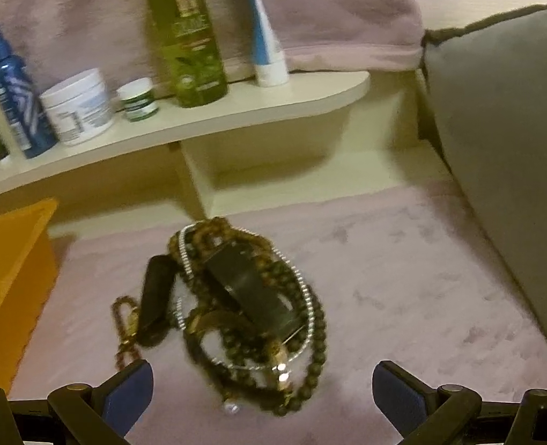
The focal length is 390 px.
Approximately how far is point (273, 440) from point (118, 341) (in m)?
0.155

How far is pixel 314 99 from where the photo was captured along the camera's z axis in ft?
1.056

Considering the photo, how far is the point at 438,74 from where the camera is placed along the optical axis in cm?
33.0

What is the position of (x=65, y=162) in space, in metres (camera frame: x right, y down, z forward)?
(-0.202, -0.062, 0.352)

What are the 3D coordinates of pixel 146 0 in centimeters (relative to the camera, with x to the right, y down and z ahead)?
(-12.1, -22.1, 33.7)

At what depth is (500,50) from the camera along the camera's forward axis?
9.30 inches

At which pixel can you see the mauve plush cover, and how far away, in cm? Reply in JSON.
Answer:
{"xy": [414, 274], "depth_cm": 27.3}

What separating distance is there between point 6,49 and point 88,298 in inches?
10.88

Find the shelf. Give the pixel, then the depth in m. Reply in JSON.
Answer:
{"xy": [209, 118], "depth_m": 0.330}

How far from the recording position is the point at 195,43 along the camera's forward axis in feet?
1.068

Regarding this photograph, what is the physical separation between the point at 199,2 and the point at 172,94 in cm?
11.6

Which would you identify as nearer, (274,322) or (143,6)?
(274,322)

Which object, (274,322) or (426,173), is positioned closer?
(274,322)

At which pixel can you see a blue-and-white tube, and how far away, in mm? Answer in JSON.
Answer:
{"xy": [260, 16], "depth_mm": 321}

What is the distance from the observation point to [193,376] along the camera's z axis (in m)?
0.239

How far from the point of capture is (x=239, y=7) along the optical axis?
346 millimetres

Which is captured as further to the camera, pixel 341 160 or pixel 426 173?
pixel 341 160

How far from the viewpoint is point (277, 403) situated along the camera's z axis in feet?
0.683

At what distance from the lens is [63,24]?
34.0cm

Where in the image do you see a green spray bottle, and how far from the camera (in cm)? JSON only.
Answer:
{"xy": [183, 16], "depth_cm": 31.2}

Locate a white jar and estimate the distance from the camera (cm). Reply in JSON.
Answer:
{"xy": [79, 105], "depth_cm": 34.5}

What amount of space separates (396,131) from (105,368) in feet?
1.257
